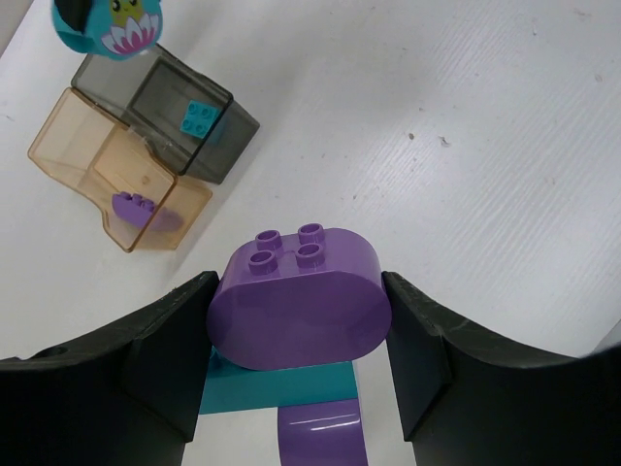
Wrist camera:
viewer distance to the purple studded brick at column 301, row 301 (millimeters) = 119
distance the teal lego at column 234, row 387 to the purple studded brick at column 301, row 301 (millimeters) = 46
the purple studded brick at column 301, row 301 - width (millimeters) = 56
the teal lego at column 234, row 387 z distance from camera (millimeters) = 137
